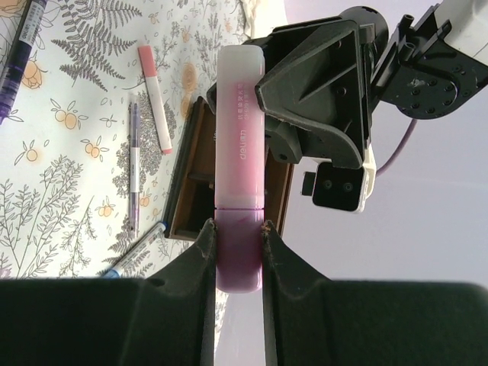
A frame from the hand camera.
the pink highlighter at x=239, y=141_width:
0.9 in
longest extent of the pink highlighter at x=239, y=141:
4.5 in
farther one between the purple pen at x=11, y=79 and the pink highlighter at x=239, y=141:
the purple pen
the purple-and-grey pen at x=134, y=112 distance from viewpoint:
12.2 in
